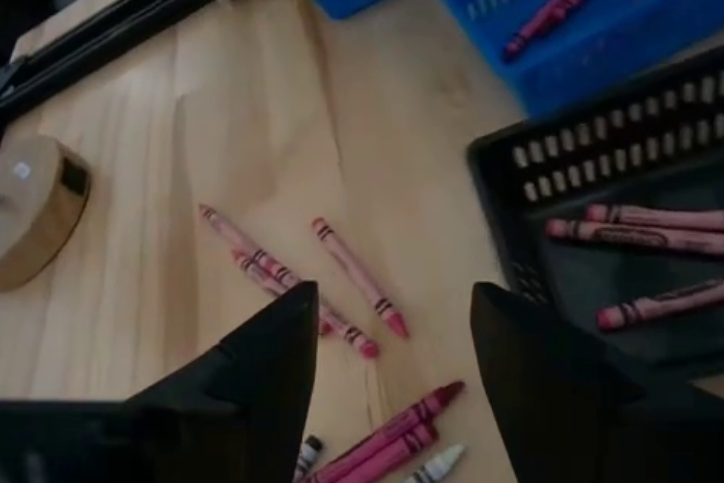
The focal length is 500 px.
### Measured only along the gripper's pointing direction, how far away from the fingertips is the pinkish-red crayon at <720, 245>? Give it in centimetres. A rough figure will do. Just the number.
9

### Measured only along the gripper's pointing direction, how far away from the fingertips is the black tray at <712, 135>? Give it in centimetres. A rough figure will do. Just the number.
12

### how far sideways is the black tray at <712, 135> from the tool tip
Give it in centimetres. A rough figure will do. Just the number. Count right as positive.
+15

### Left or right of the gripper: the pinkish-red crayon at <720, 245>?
right

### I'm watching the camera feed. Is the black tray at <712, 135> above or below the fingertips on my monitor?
above

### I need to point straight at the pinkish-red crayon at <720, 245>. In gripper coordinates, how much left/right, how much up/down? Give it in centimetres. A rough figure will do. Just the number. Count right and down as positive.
[+14, +2]

